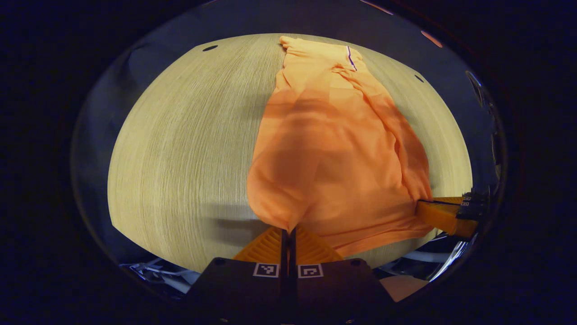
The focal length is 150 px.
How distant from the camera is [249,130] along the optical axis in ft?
0.548

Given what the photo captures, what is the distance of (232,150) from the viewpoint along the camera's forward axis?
15.9 cm

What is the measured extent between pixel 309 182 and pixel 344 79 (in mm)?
216

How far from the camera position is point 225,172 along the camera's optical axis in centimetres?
15.2

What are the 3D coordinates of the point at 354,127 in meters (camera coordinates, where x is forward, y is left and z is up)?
(0.168, -0.085, 0.060)

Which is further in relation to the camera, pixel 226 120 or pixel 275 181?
pixel 226 120

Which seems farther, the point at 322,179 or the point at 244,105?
the point at 244,105

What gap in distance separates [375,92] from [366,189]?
0.628 ft

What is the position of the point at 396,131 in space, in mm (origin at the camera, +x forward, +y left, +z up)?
(166, -162, 61)

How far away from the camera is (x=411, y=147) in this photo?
15.7 centimetres

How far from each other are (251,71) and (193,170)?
218 millimetres

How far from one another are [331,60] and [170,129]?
32.5 centimetres

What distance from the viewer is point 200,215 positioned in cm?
13.6

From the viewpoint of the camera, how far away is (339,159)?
0.509 ft

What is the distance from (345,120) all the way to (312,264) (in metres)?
0.180

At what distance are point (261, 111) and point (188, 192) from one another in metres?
0.150

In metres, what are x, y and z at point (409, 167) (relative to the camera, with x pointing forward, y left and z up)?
(0.151, -0.170, 0.000)

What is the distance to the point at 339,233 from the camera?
136mm

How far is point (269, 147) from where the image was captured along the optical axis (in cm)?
15.2

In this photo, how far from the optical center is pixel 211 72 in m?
0.207

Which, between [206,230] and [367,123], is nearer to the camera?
[206,230]
